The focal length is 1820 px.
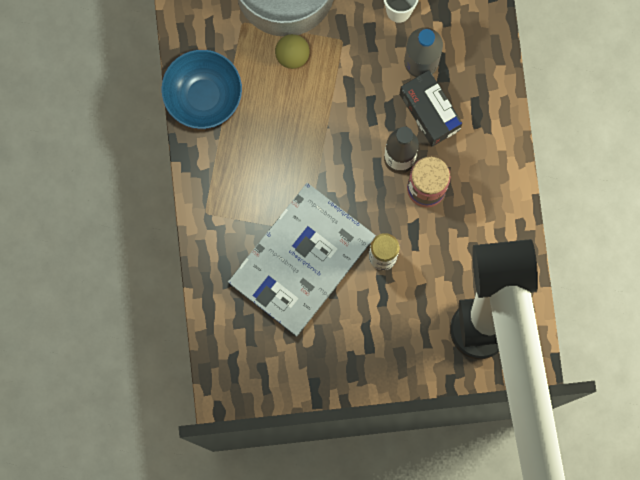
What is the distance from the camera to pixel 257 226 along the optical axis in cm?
348.8

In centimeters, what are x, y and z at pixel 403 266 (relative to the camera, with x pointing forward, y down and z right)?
(347.7, 5.1, 16.0)

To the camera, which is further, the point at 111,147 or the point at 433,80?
the point at 111,147

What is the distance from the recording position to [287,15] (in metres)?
3.54

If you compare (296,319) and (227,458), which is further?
(227,458)

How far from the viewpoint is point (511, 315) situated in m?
2.89

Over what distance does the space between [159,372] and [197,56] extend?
87.7cm

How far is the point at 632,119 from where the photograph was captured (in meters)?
4.15

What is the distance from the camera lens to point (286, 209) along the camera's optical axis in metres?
3.47

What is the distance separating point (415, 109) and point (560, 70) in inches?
32.31

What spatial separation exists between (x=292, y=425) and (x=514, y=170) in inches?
28.57

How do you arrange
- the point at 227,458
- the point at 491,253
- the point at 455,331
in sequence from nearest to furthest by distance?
the point at 491,253, the point at 455,331, the point at 227,458

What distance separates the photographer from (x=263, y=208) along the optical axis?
349.3cm

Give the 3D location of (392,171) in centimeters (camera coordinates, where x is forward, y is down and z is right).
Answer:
(349.7, -13.2, 14.0)

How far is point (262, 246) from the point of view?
11.347 ft

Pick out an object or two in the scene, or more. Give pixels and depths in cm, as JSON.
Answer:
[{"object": "box", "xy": [430, 108], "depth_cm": 345.0}]

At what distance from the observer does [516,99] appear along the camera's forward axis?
3522 mm

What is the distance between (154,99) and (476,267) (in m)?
1.45
